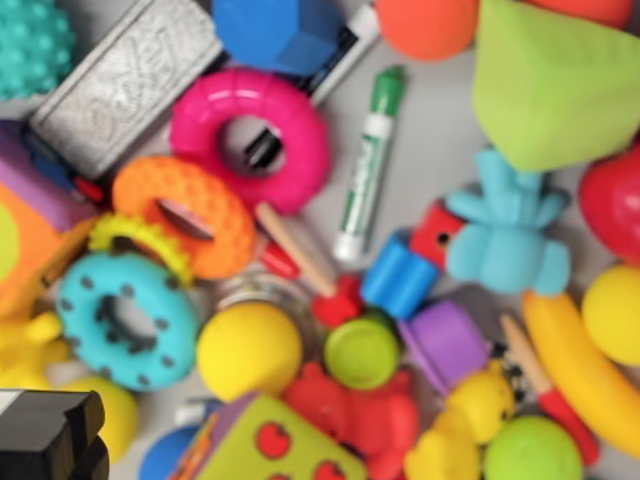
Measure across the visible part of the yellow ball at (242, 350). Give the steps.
Physical size ≈ 6.3 cm
Opposite edges: (196, 356), (302, 343)
Apparent size = √((302 - 196)² + (356 - 343)²) = 107 px
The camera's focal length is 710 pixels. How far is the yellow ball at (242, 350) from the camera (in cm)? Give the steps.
Depth = focal length × physical size / apparent size = 710 × 6.3 / 107 = 41.8 cm
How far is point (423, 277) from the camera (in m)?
0.43
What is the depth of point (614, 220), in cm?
39.7
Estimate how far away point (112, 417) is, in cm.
45.0
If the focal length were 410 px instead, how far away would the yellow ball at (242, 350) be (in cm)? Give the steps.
Depth = focal length × physical size / apparent size = 410 × 6.3 / 107 = 24.1 cm
